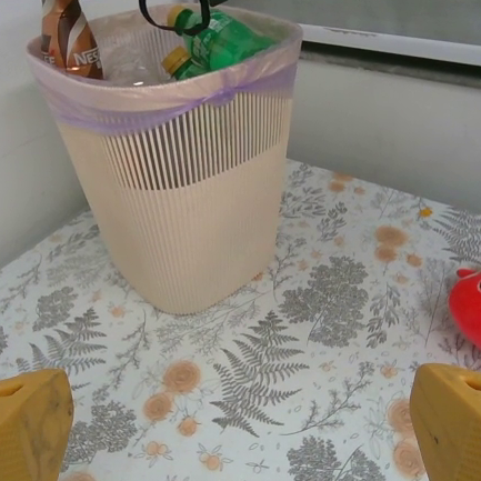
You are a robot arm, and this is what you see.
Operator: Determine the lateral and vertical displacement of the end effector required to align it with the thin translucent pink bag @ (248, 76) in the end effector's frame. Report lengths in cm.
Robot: Right: 0.9 centimetres and up: 2.7 centimetres
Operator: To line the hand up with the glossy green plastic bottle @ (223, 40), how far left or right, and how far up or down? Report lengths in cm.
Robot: Left: 1.6 centimetres and up: 5.1 centimetres
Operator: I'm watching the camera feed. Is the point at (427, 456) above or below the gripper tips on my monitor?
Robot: Below
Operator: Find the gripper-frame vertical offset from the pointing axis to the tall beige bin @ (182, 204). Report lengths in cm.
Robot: Down: 9.2 centimetres
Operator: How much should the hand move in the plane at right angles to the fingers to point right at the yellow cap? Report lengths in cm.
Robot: Left: 7.1 centimetres and up: 3.0 centimetres
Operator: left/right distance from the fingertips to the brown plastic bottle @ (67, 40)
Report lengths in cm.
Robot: Left: 16.3 centimetres
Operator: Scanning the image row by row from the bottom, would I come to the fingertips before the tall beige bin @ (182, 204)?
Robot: Yes
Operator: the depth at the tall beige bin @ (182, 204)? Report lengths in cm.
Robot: 42.4 centimetres
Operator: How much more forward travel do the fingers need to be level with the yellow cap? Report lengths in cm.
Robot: 43.4 centimetres
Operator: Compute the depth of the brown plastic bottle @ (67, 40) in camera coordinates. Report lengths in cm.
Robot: 41.3 centimetres
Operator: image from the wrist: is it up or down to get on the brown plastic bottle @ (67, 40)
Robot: Up
